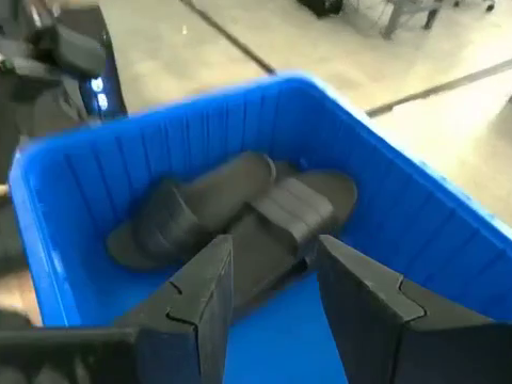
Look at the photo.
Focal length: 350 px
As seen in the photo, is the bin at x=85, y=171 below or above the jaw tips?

above

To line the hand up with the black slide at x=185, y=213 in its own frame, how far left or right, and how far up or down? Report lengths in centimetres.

left 9.7 cm, then down 14.2 cm

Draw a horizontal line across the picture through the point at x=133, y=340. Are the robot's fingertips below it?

no

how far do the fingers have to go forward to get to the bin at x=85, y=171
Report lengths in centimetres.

33.0 cm

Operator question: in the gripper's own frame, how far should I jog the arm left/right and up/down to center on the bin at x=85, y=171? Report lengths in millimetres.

left 220 mm, then down 80 mm

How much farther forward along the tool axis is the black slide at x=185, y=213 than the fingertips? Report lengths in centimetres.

33.5 cm

